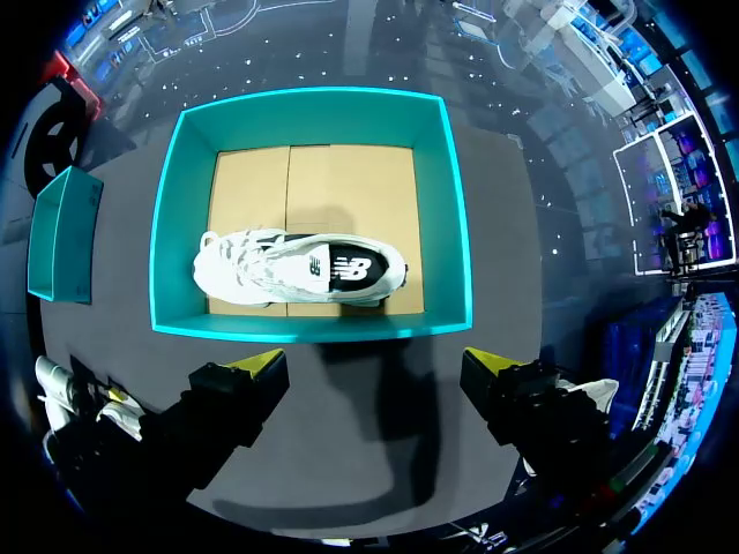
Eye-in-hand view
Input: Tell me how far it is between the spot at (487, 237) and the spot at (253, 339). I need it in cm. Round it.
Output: about 40 centimetres
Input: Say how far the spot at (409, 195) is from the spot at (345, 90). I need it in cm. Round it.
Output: about 20 centimetres
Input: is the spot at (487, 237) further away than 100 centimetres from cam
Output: no
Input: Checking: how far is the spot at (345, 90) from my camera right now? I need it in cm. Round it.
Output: about 25 centimetres
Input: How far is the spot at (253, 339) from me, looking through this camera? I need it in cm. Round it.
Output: about 21 centimetres
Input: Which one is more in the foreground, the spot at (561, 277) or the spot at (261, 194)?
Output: the spot at (261, 194)
